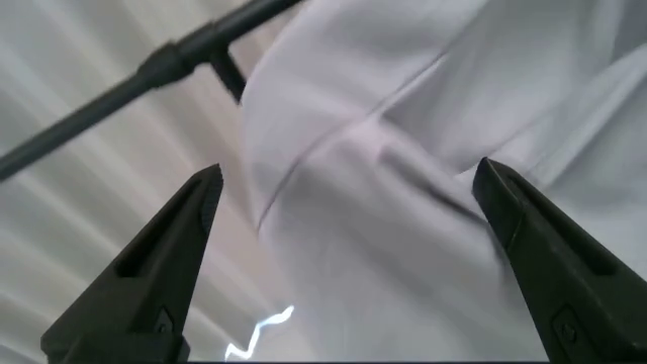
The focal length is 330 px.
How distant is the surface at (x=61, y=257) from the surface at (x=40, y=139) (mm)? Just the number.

815

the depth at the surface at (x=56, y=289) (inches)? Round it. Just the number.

41

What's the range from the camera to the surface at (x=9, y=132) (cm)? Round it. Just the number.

83

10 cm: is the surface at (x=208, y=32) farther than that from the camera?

yes

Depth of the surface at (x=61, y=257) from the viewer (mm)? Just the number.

1006

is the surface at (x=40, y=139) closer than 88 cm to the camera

yes

